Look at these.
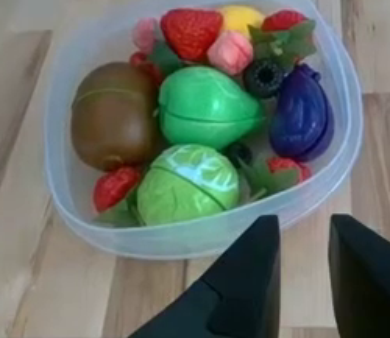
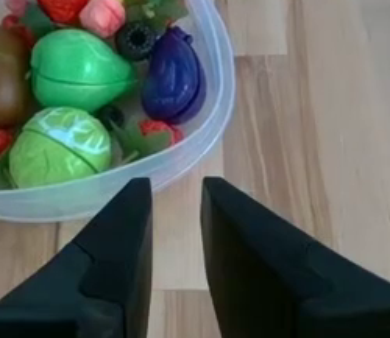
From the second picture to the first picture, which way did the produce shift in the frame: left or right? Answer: right
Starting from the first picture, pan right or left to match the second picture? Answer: right
